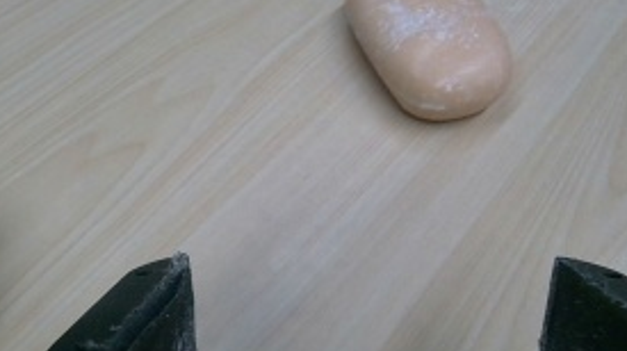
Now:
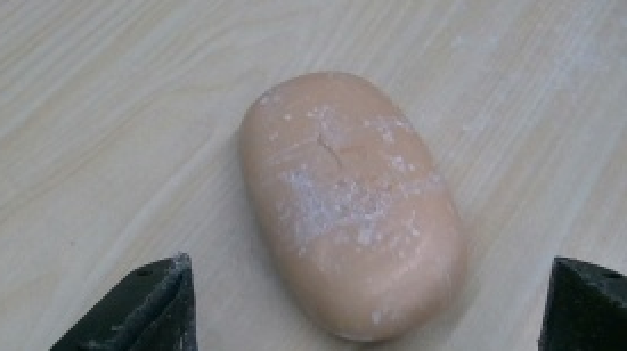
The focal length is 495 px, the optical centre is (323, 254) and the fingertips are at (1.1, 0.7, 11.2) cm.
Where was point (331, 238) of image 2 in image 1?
[418, 37]
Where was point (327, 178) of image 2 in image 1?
[413, 6]
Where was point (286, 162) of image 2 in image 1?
out of view
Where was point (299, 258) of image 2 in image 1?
[394, 52]
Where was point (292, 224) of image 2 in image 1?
[389, 32]
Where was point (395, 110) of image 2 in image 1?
out of view
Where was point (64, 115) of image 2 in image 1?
out of view
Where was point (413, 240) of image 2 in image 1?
[475, 39]
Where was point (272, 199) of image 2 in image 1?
[374, 21]
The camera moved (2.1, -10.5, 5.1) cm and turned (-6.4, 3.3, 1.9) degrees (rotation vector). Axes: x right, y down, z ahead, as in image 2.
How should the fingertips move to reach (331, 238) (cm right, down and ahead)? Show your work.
Match in image 1: (418, 37)
Lens distortion: small
Without the rotation = (418, 37) rotated by (6.4, -3.3, -1.9) degrees = (385, -33)
Disparity in y = -33 − 238 = -271 px
Pixels from centre = -33 − 254 = -287 px
Depth = (focal length × move down − pixels from centre × move ahead) ÷ disparity = (495 × (-10.5) − (-287) × 5.1) ÷ (-271) = (-5197.5 − (-1463.7)) ÷ (-271) = -3733.8 ÷ (-271) = 13.8 cm
Right of the camera = (x − centre x) × depth ÷ focal length = (331 − 323) × 13.8 ÷ 495 = 0.2 cm
Down from the camera = (y − centre y) × depth ÷ focal length = (238 − 254) × 13.8 ÷ 495 = -0.4 cm
Offset = (right, down, depth) − fingertips = (0.2, -0.4, 13.8) − (1.1, 0.7, 11.2) = (-0.9, -1.1, 2.6) cm
Would closing now pinch that exact spot? no
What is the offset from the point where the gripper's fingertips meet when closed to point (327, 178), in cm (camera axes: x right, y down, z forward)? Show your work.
Match in image 1: (413, 6)
Lens distortion: small
Without the rotation = (413, 6) rotated by (6.4, -3.3, -1.9) degrees = (379, -68)
Disparity in y = -68 − 178 = -246 px
Pixels from centre = -68 − 254 = -322 px
Depth = (focal length × move down − pixels from centre × move ahead) ÷ disparity = (495 × (-10.5) − (-322) × 5.1) ÷ (-246) = (-5197.5 − (-1642.2)) ÷ (-246) = -3555.3 ÷ (-246) = 14.5 cm
Right of the camera = (x − centre x) × depth ÷ focal length = (327 − 323) × 14.5 ÷ 495 = 0.1 cm
Down from the camera = (y − centre y) × depth ÷ focal length = (178 − 254) × 14.5 ÷ 495 = -2.2 cm
Offset = (right, down, depth) − fingertips = (0.1, -2.2, 14.5) − (1.1, 0.7, 11.2) = (-1.0, -2.9, 3.3) cm
Would closing now pinch that exact spot? no
